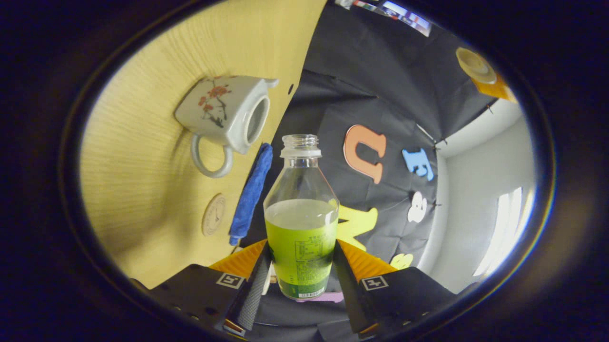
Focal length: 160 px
Input: From the camera, how far is pixel (360,236) in inches?
Output: Pixel (360,236) has a depth from the camera of 28.0 inches.
Input: Which is nearer to the camera, would you say: pixel (409,214) or pixel (418,150)?
Output: Of pixel (409,214) and pixel (418,150), the lower depth value goes to pixel (409,214).
Input: What's the depth to pixel (392,98) in inches?
Output: Relative to the camera, pixel (392,98) sits at a depth of 32.5 inches.
Input: How far from the camera would you say pixel (348,139) is in inches?
Output: The picture puts pixel (348,139) at a depth of 30.5 inches.
Input: Camera-to-pixel (353,254) range in inches?
Output: The camera's distance to pixel (353,254) comes out to 4.1 inches.
